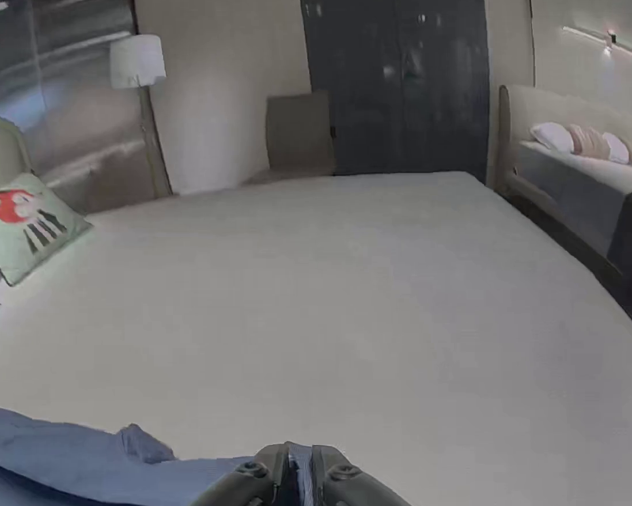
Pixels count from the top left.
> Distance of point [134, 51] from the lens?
1.63 m.
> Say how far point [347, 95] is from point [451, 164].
1.04 m.
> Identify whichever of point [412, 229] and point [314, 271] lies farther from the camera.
Point [412, 229].
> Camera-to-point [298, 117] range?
1.76 m.
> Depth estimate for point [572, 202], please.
1.56 m.
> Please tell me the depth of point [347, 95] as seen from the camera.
2.44 m.
